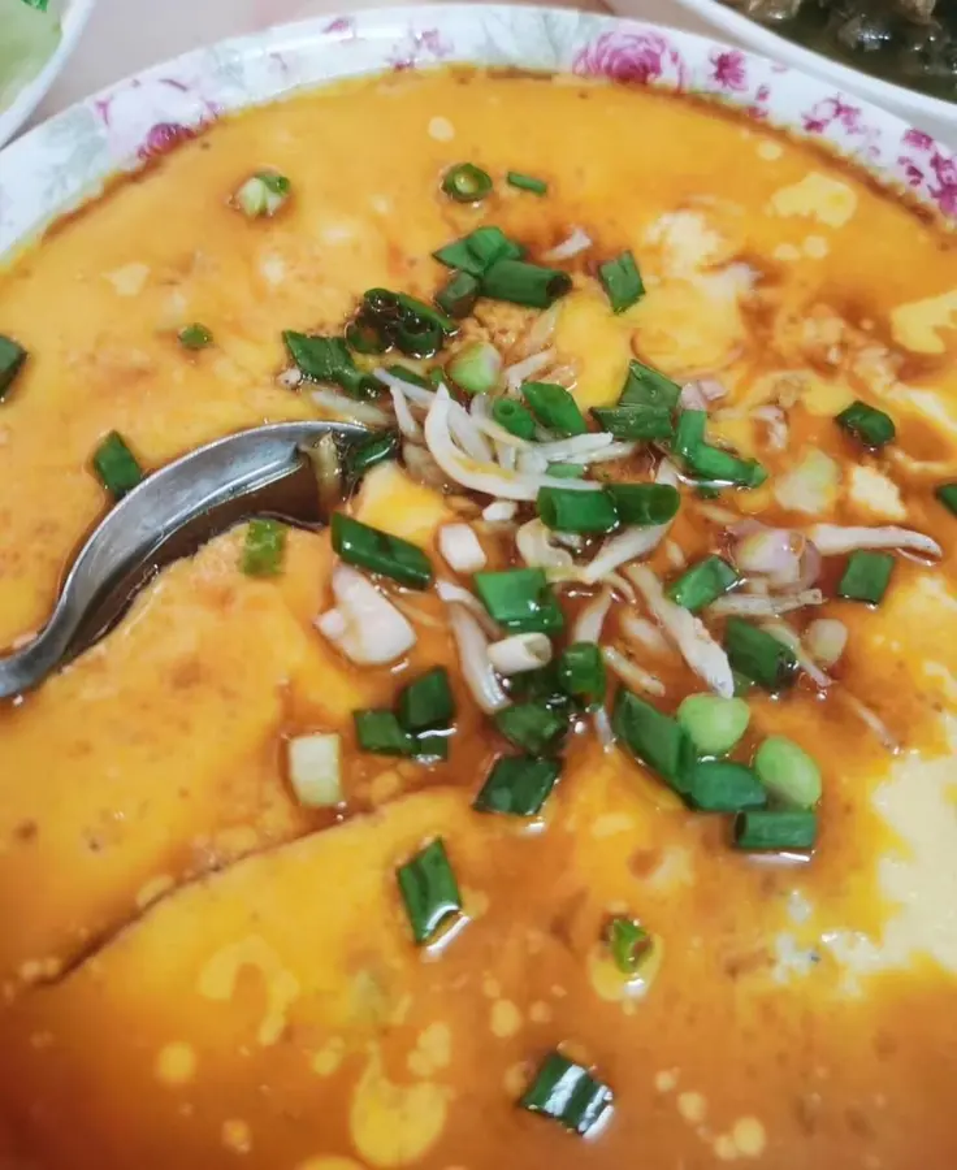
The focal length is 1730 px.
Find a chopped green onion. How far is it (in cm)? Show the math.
Position in the image: (429, 891)
Endpoints: (427, 941), (436, 837)
Size in the image = sqrt((436 - 427)**2 + (941 - 837)**2) = 104 px
True size ~ 1.7 cm
Depth = focal length * true size / size in the image = 1730 * 1.7 / 104 = 28.3 cm
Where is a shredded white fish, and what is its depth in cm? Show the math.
Position in the image: (870, 540)
Endpoints: (808, 534), (939, 545)
Size in the image = sqrt((939 - 808)**2 + (545 - 534)**2) = 131 px
True size ~ 2.4 cm
Depth = focal length * true size / size in the image = 1730 * 2.4 / 131 = 31.7 cm
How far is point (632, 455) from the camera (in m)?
0.328
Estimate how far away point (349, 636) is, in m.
0.300
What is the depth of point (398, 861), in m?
0.281
